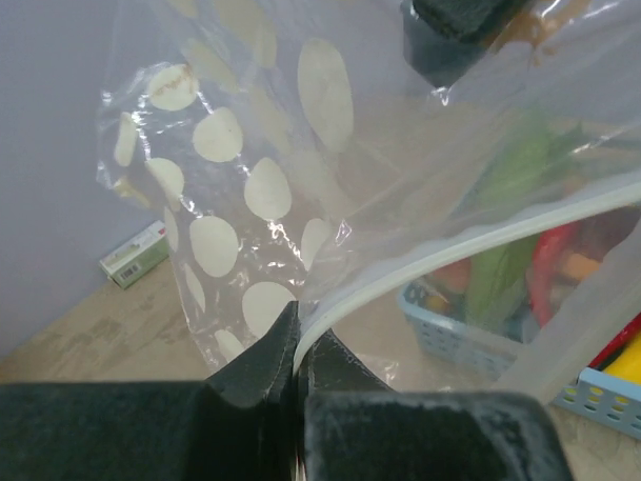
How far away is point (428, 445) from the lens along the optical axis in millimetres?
30

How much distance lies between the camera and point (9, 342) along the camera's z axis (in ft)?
1.921

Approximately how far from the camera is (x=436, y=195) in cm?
17.9

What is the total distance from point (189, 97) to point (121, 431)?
6.83 inches

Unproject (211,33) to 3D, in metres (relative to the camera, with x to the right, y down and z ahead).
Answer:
(-0.048, -0.091, 0.179)

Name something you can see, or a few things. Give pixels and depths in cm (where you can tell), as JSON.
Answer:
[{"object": "basket", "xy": [437, 321]}, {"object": "box", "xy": [135, 255], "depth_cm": 60.8}]

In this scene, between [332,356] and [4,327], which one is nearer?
[332,356]

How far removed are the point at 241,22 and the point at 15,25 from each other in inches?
18.76

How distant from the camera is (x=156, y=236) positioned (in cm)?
63.2

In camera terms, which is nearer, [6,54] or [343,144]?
[343,144]

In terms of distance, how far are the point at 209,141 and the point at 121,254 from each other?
1.675ft

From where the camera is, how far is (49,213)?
0.569 m

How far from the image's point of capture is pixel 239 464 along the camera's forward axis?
1.95 inches

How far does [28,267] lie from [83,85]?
0.865ft

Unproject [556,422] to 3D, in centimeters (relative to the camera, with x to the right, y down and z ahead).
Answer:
(18.9, 14.6, 32.3)

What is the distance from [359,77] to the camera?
0.179 metres

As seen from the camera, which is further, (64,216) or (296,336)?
(64,216)

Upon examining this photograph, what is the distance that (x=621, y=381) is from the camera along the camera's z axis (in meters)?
0.254
